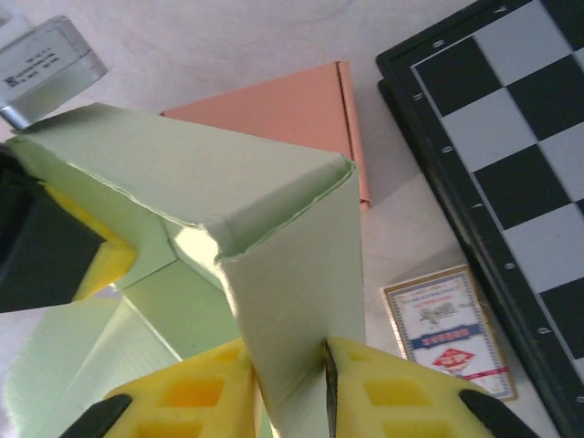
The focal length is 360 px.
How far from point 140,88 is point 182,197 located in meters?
0.33

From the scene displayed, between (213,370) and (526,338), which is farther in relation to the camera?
(526,338)

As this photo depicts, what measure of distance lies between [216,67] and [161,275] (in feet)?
0.66

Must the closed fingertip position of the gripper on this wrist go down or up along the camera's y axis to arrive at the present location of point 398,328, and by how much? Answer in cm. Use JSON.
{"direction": "down", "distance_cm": 4.0}

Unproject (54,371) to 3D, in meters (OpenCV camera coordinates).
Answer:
(-0.132, 0.086, 0.201)

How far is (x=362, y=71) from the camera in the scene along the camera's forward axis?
0.28 metres

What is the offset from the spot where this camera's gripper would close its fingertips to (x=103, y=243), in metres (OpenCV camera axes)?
(-0.090, -0.024, 0.079)

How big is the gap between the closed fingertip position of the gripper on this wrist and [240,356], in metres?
0.02

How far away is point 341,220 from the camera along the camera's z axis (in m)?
0.08

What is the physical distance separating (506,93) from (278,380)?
0.22 m

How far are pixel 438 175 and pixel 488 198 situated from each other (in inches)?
1.26

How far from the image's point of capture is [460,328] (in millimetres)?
235

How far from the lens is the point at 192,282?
0.703ft

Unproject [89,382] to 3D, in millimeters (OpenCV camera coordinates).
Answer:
(-108, 88, 193)

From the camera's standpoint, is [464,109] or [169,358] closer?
[169,358]

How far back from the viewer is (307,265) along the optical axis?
74 millimetres

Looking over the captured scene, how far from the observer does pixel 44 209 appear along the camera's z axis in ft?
0.49

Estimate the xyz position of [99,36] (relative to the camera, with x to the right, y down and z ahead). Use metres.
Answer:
(-0.194, -0.190, 0.365)

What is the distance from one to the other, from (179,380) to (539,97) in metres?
0.25

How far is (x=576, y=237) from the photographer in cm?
20.1

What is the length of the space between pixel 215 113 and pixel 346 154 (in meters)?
0.11

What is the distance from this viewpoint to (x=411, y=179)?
26.9 centimetres

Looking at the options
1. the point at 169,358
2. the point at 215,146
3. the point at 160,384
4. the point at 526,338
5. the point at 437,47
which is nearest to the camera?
the point at 160,384

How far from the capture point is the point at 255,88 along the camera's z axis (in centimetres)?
26.4

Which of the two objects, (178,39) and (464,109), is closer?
(464,109)

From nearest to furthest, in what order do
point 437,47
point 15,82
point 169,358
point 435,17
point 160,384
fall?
point 160,384
point 15,82
point 169,358
point 437,47
point 435,17

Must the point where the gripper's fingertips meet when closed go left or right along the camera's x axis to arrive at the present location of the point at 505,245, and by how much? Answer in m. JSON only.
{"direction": "right", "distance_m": 0.128}
